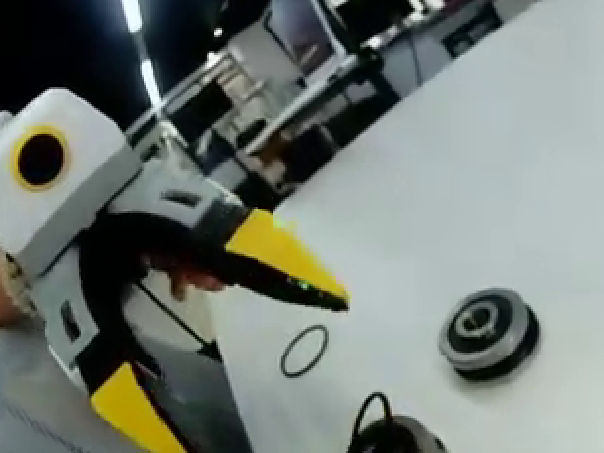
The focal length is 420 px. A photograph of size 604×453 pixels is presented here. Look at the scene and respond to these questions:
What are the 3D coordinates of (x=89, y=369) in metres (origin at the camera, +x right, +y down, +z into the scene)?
(-0.086, 0.053, 0.142)

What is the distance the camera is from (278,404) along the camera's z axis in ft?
0.814

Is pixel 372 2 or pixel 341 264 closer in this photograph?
pixel 341 264

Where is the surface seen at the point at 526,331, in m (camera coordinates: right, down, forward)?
(0.087, 0.041, 0.142)

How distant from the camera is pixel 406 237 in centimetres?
30.4

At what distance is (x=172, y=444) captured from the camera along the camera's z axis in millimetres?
132

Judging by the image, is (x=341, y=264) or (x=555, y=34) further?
(x=555, y=34)

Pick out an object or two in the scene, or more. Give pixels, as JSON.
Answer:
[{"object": "thin black rubber ring", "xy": [374, 408]}]

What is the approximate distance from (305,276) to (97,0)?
374.8 centimetres

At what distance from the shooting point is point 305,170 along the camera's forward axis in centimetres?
382.7

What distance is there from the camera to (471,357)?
0.148 meters

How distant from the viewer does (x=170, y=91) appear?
5.752m

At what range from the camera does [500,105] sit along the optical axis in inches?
15.39

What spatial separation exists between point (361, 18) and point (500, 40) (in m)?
2.152

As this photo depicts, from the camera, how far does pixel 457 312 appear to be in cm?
17.3

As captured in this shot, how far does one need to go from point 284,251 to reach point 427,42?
7.235 ft

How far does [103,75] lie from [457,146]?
186.22 inches

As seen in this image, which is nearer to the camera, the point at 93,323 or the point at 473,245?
the point at 93,323
